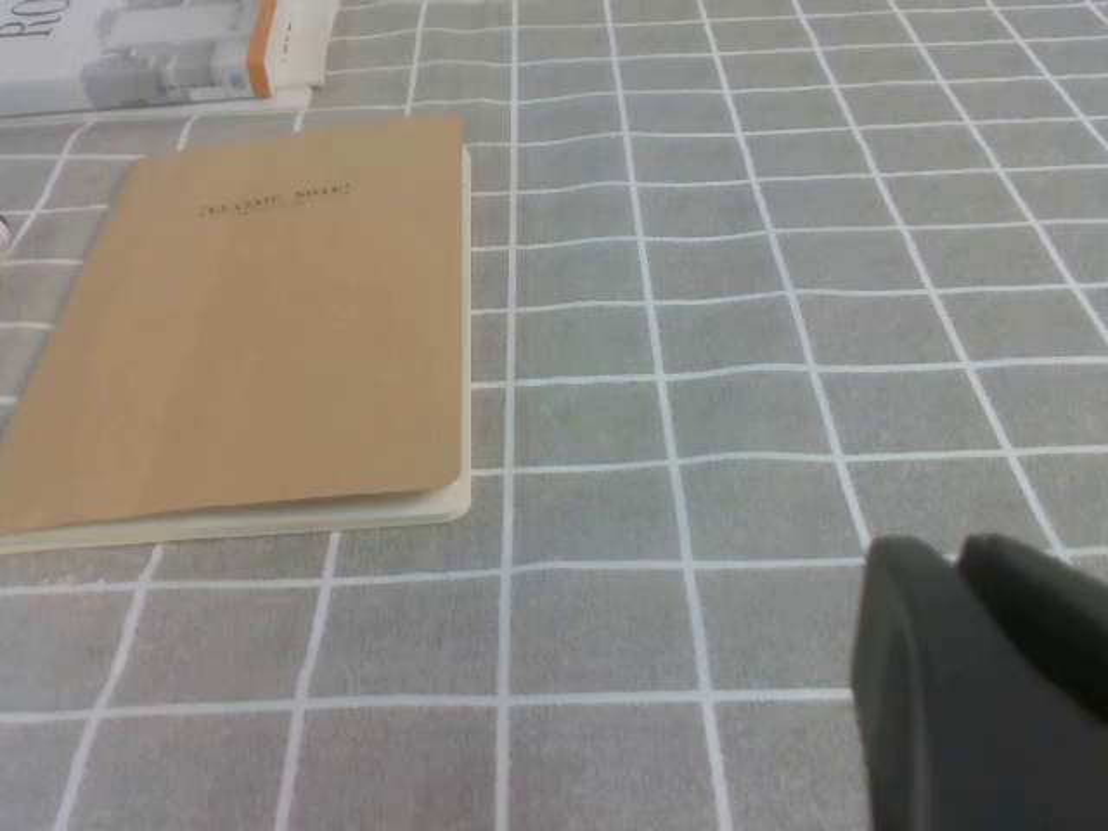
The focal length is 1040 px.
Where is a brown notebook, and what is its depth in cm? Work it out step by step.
Position in the image: (260, 328)
Opposite edges: (45, 347), (470, 317)
Span in pixels = √((470 - 45)² + (347 - 317)²) = 426 px
True span ≈ 14.4 cm
Distance = focal length · true span / span in pixels = 1040 · 14.4 / 426 = 35.2 cm
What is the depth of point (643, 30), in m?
0.526
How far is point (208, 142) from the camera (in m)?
0.464
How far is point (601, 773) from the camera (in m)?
0.235
